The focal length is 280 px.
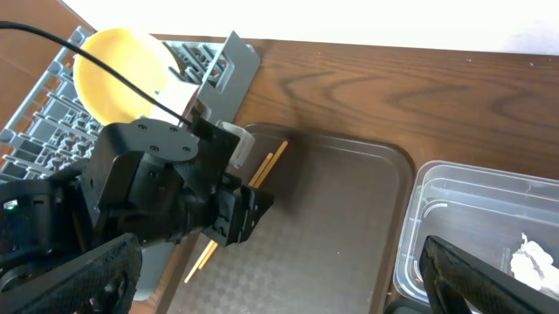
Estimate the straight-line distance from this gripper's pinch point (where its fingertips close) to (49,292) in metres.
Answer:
0.060

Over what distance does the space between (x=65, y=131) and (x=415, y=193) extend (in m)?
0.766

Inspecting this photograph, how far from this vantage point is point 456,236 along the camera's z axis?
0.335 meters

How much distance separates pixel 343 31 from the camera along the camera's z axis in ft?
1.618

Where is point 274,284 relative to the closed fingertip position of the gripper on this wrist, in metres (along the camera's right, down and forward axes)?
(-0.003, 0.141, 0.291)

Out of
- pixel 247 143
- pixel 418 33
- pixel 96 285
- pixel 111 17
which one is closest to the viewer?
pixel 96 285

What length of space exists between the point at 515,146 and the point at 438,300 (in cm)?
37.2

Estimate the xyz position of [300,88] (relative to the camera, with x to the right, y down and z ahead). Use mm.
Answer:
(43, -120, 507)

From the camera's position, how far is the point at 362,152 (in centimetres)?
41.7

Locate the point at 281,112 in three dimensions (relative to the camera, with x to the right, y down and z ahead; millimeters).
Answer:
(8, -77, 500)

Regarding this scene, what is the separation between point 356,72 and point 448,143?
18.6 centimetres

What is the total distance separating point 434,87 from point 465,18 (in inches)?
3.81

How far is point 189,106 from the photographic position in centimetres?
43.5

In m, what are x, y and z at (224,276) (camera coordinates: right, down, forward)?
(-0.076, 0.176, 0.414)

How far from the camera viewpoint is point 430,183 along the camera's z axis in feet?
0.962

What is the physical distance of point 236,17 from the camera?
0.567 meters

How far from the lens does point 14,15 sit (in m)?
0.705

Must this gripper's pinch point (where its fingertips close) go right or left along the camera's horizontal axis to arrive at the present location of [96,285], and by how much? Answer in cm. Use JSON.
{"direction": "left", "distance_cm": 4.6}

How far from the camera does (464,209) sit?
34.3cm

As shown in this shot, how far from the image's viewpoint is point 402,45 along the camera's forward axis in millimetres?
469

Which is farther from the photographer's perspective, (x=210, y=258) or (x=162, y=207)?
(x=210, y=258)

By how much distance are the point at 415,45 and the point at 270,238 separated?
38.4cm

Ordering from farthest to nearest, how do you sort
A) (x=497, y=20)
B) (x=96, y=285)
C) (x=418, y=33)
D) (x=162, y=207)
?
(x=418, y=33) → (x=497, y=20) → (x=162, y=207) → (x=96, y=285)

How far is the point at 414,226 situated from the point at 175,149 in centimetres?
22.4

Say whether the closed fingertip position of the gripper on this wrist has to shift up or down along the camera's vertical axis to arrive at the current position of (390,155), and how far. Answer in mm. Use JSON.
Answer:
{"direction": "up", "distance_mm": 35}

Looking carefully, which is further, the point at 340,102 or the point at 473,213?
the point at 340,102

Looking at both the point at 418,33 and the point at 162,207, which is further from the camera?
the point at 418,33
